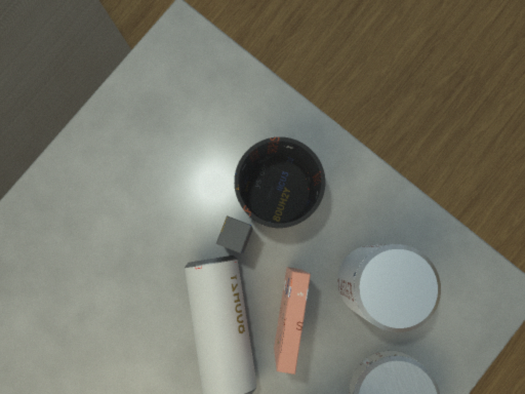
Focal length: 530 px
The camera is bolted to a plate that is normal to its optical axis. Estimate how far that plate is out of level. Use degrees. 6 degrees
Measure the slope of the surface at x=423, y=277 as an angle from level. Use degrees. 0 degrees
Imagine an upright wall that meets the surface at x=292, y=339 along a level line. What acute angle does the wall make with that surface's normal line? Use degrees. 0 degrees
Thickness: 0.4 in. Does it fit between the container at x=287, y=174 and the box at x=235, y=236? Nope
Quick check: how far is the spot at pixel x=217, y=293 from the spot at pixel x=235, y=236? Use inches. 2.6 in
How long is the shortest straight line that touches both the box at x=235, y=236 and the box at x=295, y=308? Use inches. 1.9 in
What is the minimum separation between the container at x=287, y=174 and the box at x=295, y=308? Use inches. 1.5 in
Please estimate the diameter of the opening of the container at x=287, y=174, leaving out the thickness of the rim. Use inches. 3.0 in
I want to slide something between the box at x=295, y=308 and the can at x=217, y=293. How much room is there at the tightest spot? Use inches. 0.9 in
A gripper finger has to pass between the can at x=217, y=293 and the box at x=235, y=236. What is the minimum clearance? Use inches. 0.2 in
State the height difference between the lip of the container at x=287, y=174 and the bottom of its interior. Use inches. 2.9 in
